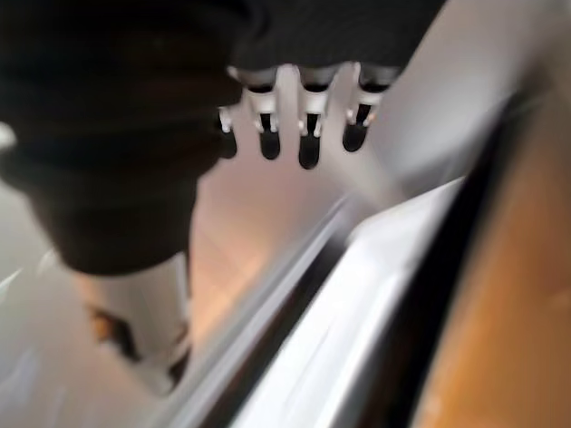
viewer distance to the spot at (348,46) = 0.07 m
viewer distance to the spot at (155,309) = 0.08 m
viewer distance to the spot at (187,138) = 0.05 m
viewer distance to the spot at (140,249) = 0.06 m
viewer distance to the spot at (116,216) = 0.05 m
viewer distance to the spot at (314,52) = 0.07 m
